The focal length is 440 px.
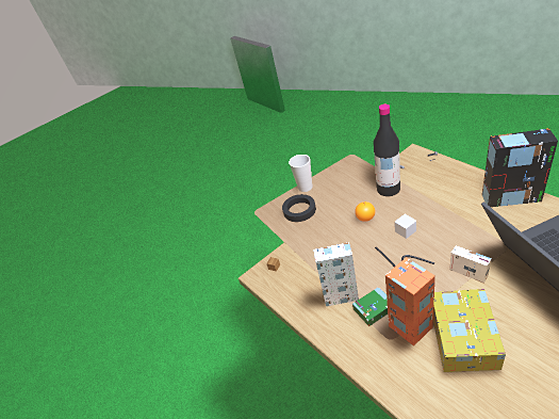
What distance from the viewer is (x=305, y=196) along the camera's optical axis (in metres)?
1.45

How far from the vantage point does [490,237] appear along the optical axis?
1.19 metres

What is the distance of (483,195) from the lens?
51.06 inches

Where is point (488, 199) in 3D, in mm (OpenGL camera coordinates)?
(609, 28, -1257)

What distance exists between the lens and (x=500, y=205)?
1.26 m

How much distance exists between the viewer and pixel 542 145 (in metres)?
1.12

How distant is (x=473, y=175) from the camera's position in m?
1.39

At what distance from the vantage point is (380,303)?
1076 mm

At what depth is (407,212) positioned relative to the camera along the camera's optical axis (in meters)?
1.33

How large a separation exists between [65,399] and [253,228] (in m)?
1.40

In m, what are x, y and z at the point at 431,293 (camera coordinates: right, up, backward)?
(0.330, -0.182, -0.928)

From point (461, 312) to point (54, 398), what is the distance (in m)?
2.12

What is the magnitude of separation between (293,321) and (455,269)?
1.460 ft

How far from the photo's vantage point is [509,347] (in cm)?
95.0

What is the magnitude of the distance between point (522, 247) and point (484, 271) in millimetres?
102

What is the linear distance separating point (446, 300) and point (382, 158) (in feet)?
1.59

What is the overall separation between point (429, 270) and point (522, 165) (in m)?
0.38

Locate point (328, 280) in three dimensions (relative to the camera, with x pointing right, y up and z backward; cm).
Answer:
(12.2, -17.7, -106.9)
